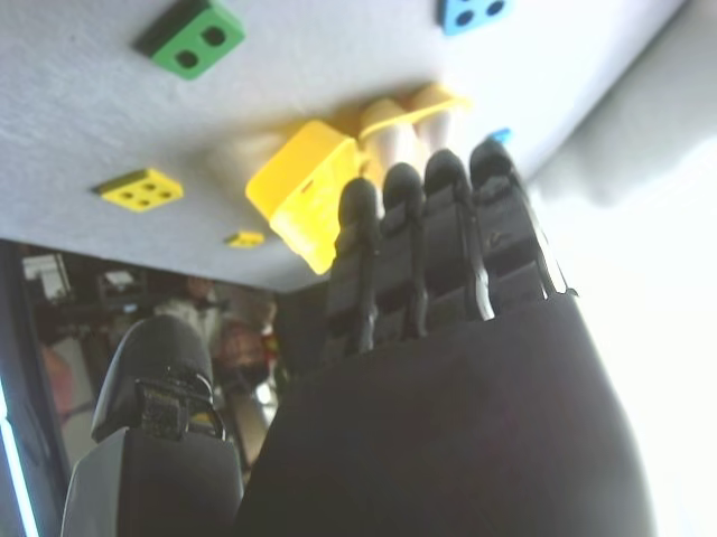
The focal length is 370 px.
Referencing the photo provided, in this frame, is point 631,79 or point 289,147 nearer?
point 289,147

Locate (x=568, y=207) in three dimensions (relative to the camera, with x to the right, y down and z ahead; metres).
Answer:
(0.299, -0.127, 0.594)

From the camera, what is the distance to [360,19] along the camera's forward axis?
207 millimetres

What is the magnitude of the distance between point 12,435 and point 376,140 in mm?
474

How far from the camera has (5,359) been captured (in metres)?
0.390

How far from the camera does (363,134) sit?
27.5 cm

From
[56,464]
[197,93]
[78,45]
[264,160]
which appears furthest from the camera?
[56,464]

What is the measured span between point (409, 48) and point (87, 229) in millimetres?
293

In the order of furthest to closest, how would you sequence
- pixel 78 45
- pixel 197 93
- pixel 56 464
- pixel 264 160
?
pixel 56 464 > pixel 264 160 > pixel 197 93 > pixel 78 45

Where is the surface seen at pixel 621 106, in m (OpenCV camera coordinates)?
(0.273, -0.206, 0.420)

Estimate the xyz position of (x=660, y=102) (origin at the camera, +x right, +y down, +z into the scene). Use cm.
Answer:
(28.4, -18.9, 37.2)

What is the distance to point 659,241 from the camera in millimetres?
476

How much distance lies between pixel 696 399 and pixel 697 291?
165 millimetres

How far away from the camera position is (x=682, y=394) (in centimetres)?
52.3

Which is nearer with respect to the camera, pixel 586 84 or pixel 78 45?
pixel 78 45

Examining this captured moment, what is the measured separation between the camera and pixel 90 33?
16.0 cm

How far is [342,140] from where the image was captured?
0.265m

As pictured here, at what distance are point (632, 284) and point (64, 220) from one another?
2.192 feet

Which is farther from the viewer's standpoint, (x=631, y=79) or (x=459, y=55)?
(x=631, y=79)

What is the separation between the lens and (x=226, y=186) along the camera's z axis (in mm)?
320

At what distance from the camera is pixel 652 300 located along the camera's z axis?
521 millimetres

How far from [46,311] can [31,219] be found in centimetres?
70.9

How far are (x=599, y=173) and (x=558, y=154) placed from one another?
0.255 ft
